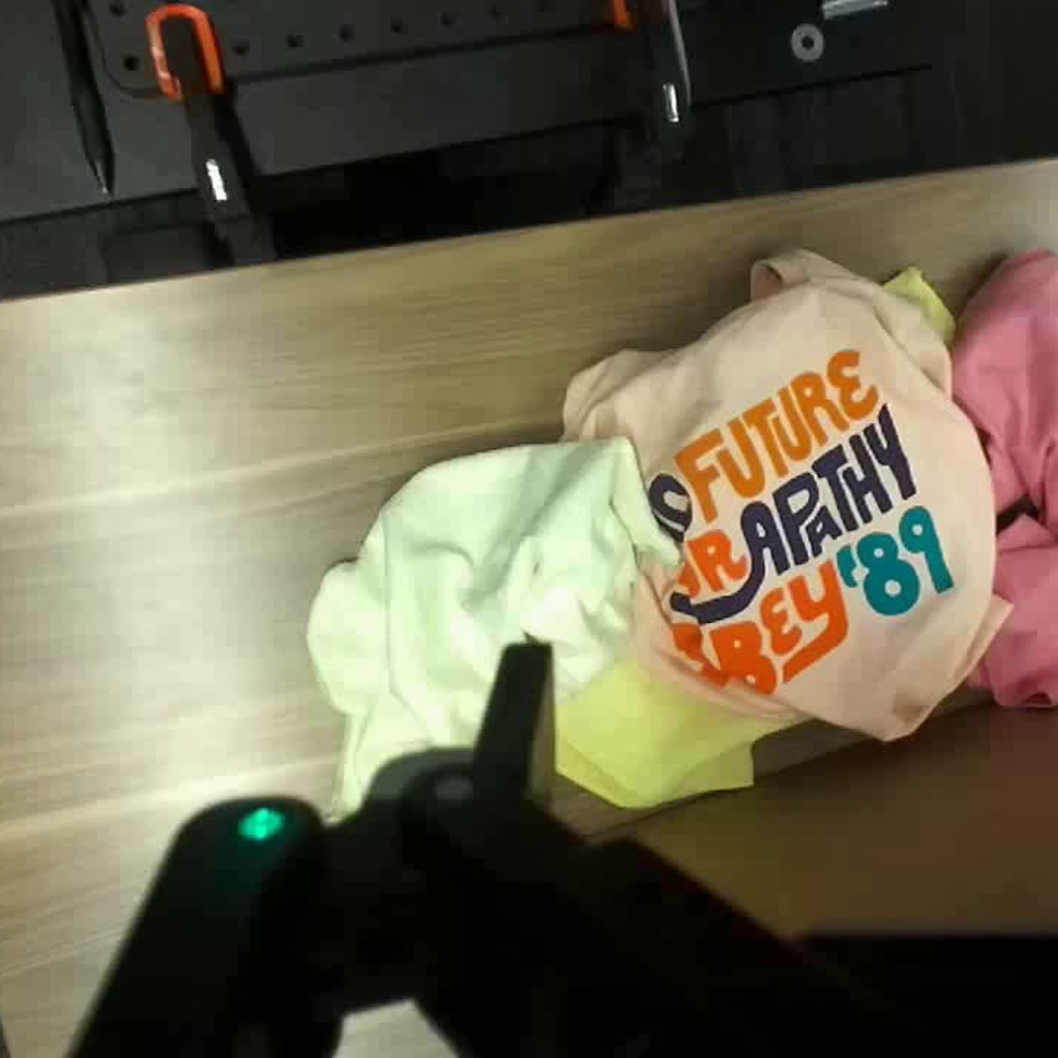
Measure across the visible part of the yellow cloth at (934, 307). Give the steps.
True size ≈ 4.9 cm
Edge pixels: (898, 276), (955, 325)
Apparent size = sqrt((955 - 898)^2 + (325 - 276)^2) = 75 px
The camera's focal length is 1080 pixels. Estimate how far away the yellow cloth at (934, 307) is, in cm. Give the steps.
Depth = focal length * true size / apparent size = 1080 * 4.9 / 75 = 70.6 cm
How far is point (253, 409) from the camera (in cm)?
60.2
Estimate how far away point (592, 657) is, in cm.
57.3
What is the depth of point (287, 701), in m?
0.623
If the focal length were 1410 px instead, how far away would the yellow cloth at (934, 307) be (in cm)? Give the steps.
Depth = focal length * true size / apparent size = 1410 * 4.9 / 75 = 92.1 cm
